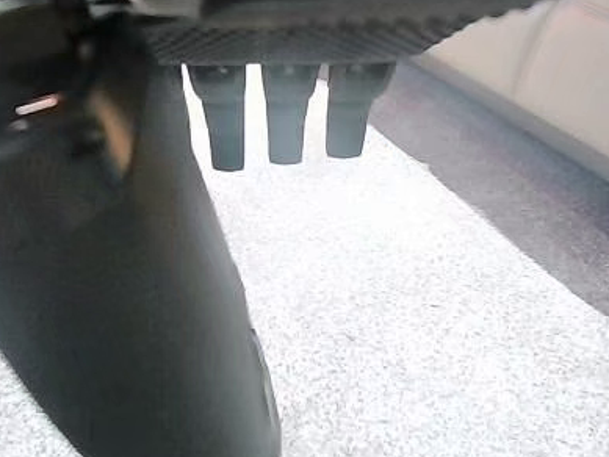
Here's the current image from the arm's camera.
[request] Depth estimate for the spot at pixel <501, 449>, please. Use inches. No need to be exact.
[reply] 16 in
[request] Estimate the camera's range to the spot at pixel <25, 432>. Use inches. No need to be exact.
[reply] 16 in
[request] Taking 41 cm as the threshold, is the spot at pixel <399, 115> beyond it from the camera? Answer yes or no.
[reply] yes
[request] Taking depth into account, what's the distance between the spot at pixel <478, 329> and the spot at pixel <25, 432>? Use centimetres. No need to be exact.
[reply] 43 cm
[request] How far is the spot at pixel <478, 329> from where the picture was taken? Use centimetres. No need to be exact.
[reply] 49 cm
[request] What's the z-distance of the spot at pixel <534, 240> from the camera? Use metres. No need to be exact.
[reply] 0.58 m
